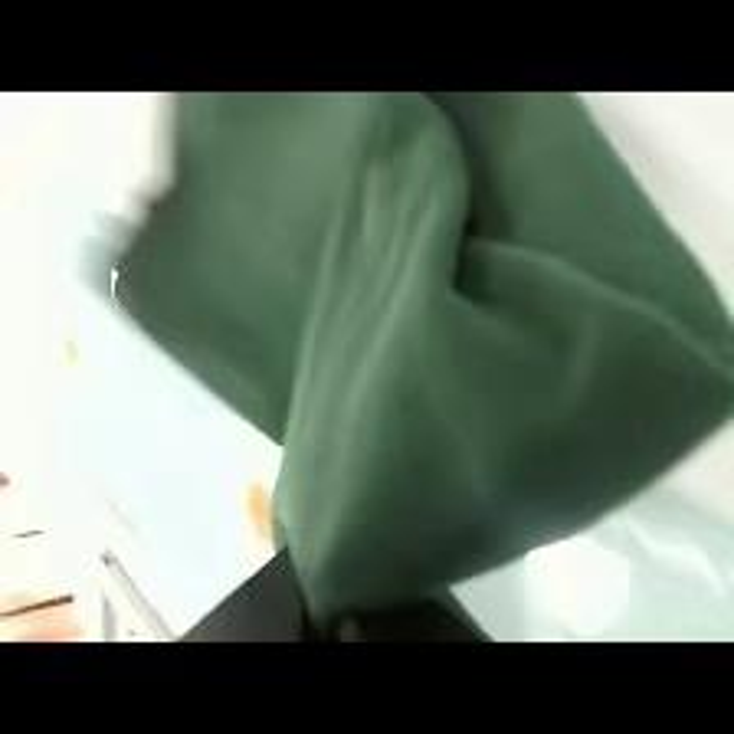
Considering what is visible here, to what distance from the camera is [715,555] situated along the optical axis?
21.3 cm

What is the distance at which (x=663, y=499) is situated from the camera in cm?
22.2

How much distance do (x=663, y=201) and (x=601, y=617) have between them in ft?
0.44

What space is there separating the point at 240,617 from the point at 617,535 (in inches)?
5.83

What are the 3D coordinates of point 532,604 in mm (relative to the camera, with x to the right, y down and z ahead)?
(79, 73, 277)

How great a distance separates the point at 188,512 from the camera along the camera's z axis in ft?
1.81

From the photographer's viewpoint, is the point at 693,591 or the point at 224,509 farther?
the point at 224,509

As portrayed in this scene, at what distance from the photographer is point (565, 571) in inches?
10.27

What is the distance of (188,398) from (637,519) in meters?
0.33

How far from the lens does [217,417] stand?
1.537 feet

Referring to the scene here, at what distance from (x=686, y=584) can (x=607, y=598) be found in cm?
3.0

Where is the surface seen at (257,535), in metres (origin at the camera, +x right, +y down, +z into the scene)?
(-0.038, 0.079, 0.464)

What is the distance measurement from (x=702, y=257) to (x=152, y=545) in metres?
0.53

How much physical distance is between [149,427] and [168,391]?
64 mm

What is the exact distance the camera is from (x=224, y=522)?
50.3cm

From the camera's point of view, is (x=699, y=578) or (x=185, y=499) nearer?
(x=699, y=578)

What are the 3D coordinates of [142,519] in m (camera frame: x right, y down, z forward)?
(-0.151, 0.096, 0.644)

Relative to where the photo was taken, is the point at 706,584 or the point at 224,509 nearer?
the point at 706,584

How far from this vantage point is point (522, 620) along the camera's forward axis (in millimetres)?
283

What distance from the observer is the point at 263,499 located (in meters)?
0.45

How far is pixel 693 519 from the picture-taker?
21.6 cm
